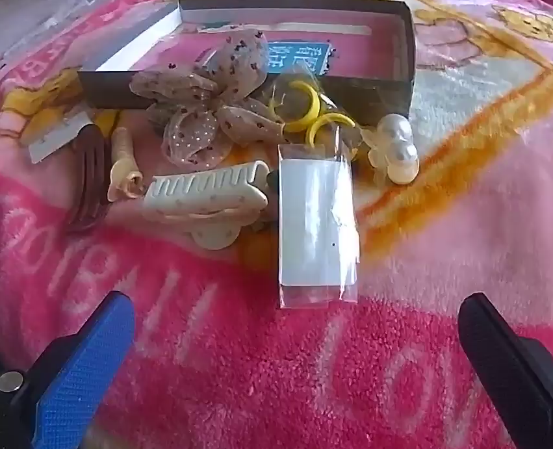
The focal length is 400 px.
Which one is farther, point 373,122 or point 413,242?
point 373,122

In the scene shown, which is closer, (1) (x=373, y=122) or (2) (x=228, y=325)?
(2) (x=228, y=325)

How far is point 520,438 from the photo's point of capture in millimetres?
67

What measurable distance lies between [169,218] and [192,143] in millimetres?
56

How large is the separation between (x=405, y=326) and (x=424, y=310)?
14 mm

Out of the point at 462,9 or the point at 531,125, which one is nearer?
the point at 531,125

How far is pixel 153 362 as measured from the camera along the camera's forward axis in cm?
19.3

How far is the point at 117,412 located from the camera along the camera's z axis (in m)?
0.185

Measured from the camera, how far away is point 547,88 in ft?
1.038

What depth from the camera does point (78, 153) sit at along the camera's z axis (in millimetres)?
284

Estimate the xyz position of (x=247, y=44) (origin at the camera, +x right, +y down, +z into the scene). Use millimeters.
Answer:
(-20, -117, 241)

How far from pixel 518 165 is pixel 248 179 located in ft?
0.616

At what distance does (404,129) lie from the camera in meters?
0.244

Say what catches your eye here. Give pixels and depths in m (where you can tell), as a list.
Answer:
- dotted fabric bow [202,104]: 0.264 m
- open dark box [385,78]
- clear packet [316,227]

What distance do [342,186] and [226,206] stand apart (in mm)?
63

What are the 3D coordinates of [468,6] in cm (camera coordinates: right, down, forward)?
(29.9, -33.6, 50.4)

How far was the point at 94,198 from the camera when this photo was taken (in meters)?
0.261

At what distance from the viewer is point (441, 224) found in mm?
223
